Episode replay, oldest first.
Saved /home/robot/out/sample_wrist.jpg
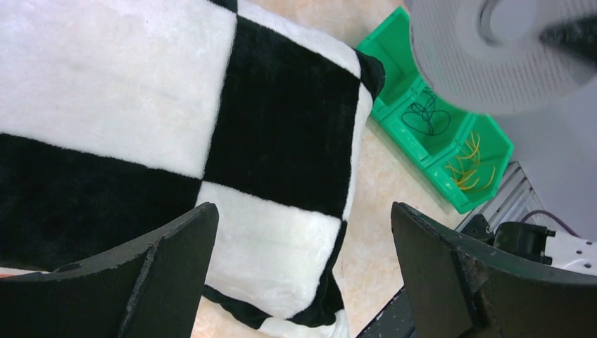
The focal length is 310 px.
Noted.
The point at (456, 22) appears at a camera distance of three hundred thirty-one millimetres.
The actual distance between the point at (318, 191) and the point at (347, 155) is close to fifty-five millimetres.
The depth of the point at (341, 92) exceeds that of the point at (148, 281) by two hundred thirty-three millimetres.
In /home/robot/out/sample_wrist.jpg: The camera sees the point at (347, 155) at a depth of three hundred twenty millimetres.
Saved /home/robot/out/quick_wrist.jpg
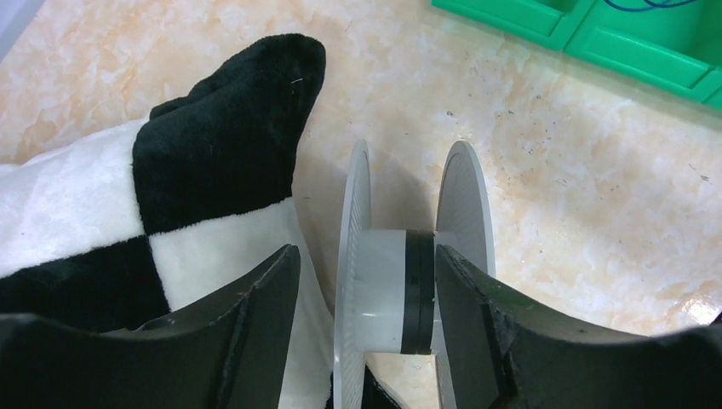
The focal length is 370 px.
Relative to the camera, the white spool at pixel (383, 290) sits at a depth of two hundred three millimetres.
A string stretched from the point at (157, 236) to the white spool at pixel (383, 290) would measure one hundred twenty-three millimetres.
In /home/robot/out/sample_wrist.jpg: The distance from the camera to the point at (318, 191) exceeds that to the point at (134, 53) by eighty millimetres.
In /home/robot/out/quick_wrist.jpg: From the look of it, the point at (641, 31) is three hundred thirty-two millimetres from the camera.
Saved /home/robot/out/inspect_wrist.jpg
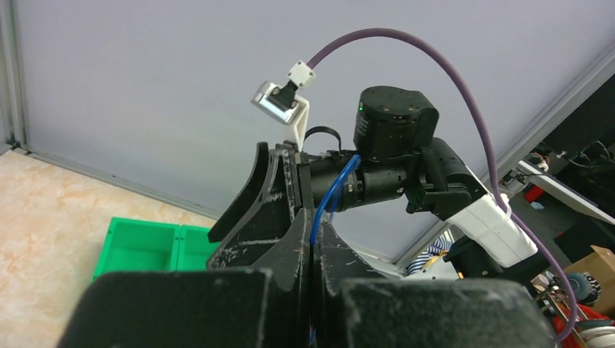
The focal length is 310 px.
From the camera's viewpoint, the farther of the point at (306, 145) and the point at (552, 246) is the point at (552, 246).
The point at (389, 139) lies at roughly two hundred eighty-three millimetres from the camera.
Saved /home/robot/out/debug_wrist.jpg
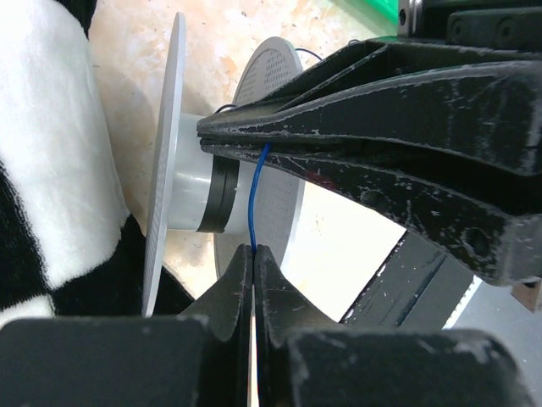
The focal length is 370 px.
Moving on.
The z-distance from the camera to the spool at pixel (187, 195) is two hundred twenty-three millimetres.
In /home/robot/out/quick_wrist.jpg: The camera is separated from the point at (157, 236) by one hundred eighty-nine millimetres.
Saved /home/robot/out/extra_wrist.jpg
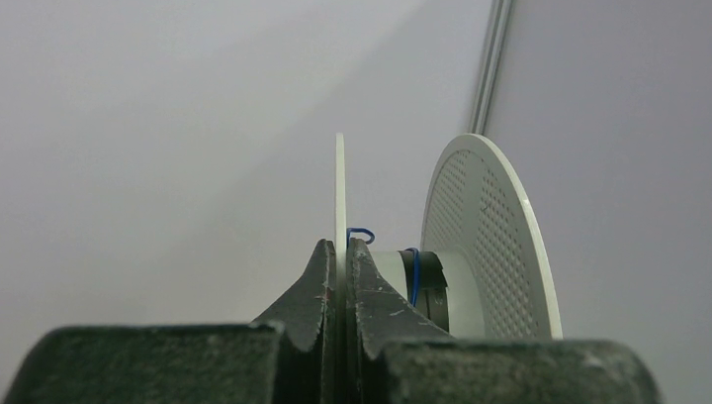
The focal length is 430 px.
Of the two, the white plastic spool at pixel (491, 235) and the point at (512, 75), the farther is the point at (512, 75).
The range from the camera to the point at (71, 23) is five hundred nine millimetres.
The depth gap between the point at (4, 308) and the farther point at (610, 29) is one hundred forty-three millimetres.
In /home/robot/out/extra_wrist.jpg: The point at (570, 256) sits eight hundred thirty-four millimetres from the camera.
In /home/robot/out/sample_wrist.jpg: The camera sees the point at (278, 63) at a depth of two hundred seventy-seven millimetres.
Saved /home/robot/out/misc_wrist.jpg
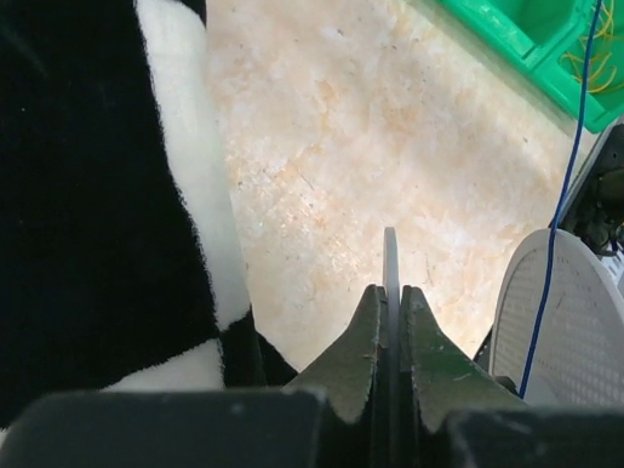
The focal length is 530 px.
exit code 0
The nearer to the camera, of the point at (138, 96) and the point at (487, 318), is the point at (138, 96).
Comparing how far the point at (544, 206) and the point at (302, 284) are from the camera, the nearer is the point at (302, 284).
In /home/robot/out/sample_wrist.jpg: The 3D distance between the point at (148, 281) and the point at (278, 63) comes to two hundred thirty-two millimetres.
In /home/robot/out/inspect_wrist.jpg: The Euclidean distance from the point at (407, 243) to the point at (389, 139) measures seven hundred four millimetres.
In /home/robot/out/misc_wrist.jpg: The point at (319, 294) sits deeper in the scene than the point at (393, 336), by three hundred thirty-four millimetres.
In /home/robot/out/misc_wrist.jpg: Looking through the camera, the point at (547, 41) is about four hundred ninety-four millimetres away.
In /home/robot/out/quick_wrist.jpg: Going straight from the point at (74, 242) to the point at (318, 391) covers one hundred seventy-six millimetres.
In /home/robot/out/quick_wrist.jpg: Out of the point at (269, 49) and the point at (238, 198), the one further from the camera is the point at (269, 49).
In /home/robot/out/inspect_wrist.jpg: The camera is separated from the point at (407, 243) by nine hundred thirteen millimetres.
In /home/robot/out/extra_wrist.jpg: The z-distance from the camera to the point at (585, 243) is eight hundred four millimetres.
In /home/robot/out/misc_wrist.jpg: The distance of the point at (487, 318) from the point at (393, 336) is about four hundred thirty-eight millimetres.
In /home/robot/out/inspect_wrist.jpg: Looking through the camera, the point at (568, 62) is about five hundred ninety-eight millimetres away.
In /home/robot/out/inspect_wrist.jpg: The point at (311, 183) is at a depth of two hundred eighty-three millimetres.
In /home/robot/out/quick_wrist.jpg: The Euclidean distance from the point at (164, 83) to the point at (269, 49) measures one hundred seventy-one millimetres.
